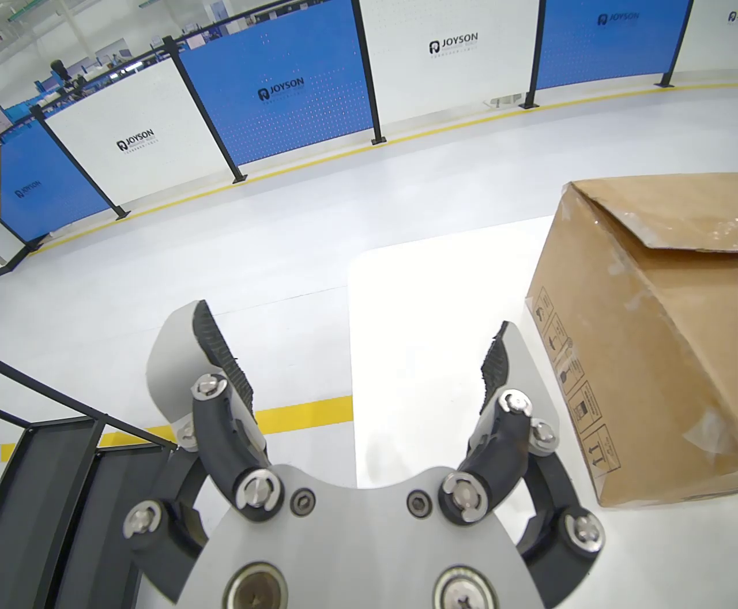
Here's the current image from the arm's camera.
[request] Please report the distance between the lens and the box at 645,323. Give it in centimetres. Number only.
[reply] 16.5
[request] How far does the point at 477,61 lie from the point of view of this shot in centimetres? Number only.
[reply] 215.9
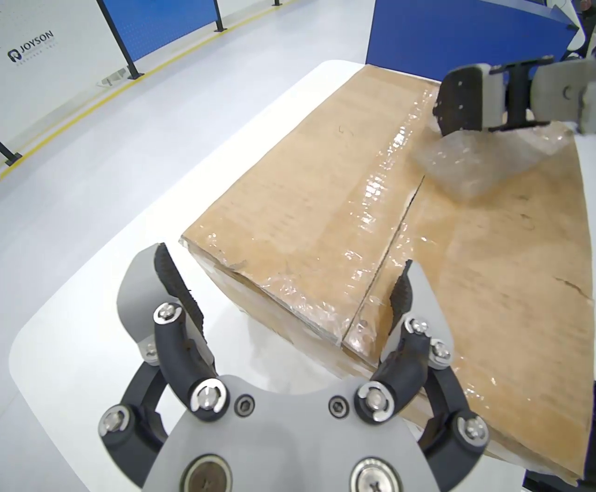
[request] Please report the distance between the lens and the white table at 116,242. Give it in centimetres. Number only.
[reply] 34.6
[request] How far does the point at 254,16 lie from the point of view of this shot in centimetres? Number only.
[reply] 318.9
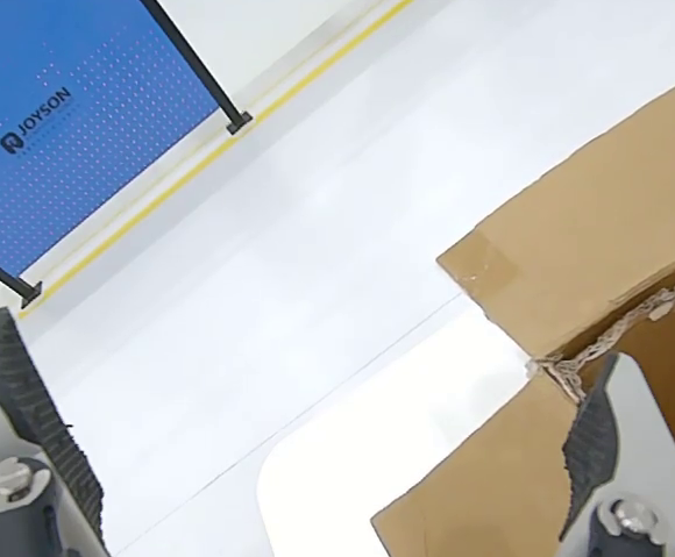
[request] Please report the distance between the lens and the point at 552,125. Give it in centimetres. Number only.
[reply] 168.6
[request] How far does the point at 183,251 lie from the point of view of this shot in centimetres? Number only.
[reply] 227.4
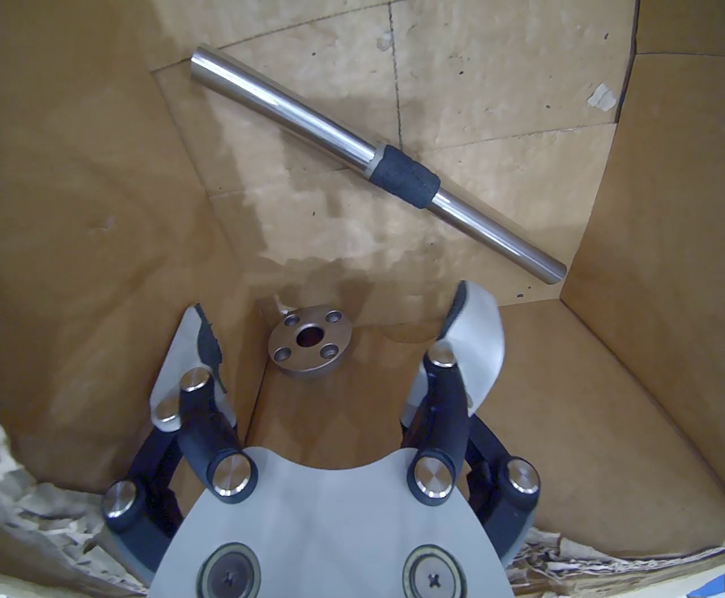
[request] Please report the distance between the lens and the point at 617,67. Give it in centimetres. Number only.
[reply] 37.0
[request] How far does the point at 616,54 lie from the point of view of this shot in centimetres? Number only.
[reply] 35.9
